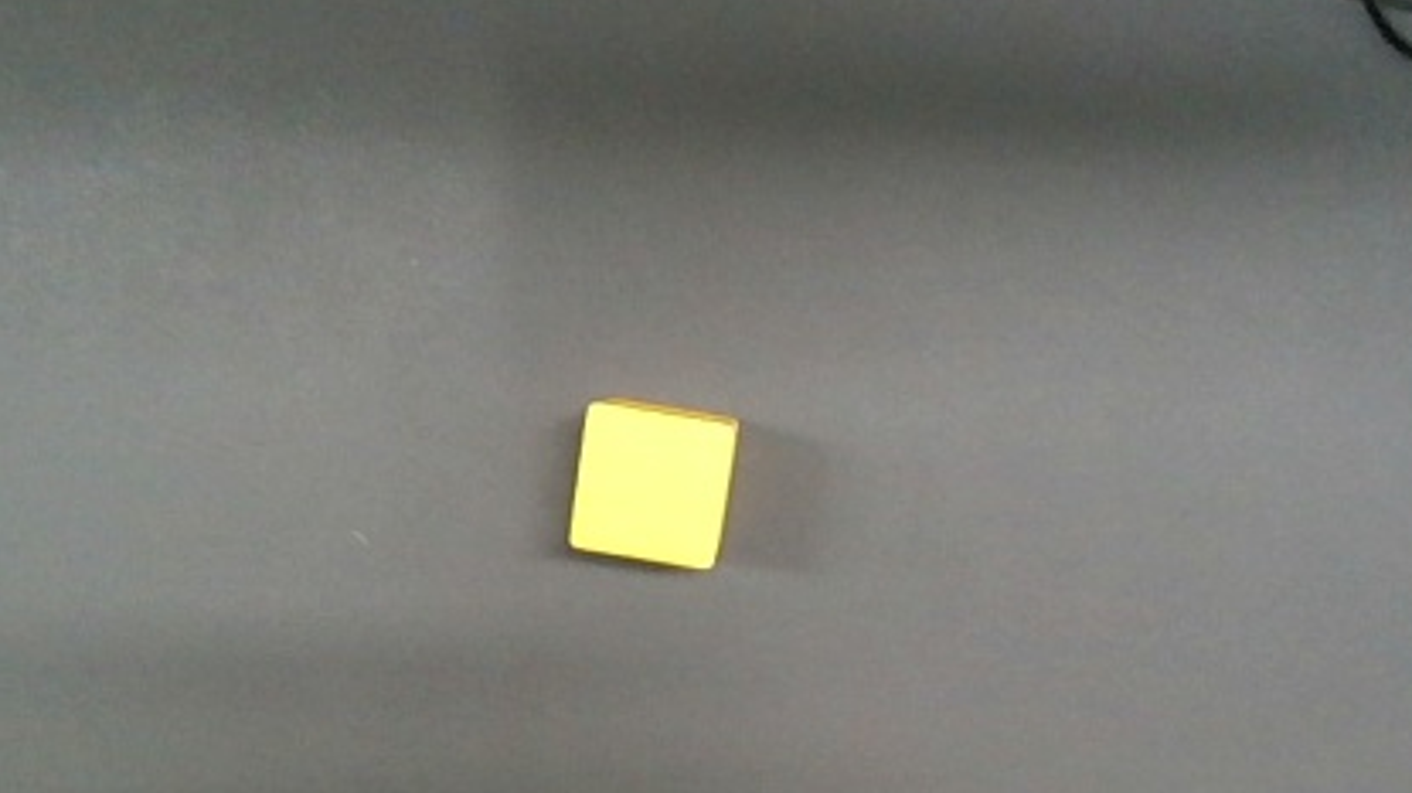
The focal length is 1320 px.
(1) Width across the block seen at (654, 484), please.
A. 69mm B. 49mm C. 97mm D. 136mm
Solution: B
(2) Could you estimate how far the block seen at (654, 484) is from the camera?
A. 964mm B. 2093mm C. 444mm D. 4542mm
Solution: C
